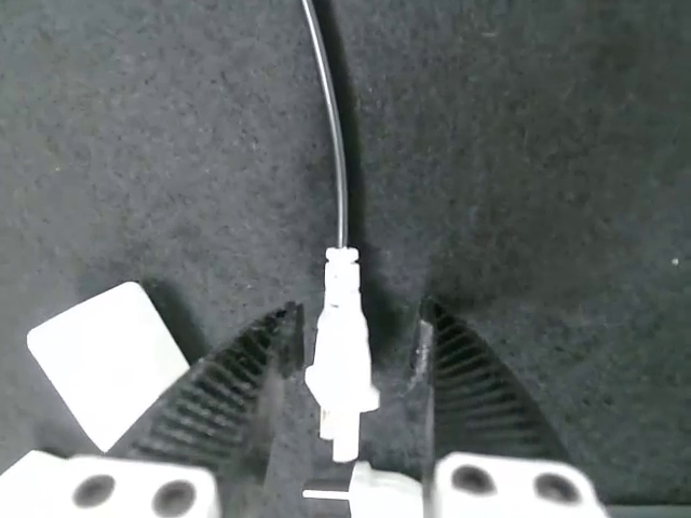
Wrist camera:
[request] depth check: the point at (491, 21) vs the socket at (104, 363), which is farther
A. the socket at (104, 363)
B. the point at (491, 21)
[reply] A
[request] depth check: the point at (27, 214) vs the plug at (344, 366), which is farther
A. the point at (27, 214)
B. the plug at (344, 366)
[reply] A
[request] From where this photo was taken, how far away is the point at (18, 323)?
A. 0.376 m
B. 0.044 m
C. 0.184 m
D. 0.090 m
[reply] C
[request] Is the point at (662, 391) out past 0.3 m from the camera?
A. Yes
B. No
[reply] B
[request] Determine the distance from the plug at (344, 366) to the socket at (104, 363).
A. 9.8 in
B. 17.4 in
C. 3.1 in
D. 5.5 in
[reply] C
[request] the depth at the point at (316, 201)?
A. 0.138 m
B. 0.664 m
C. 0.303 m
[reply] A
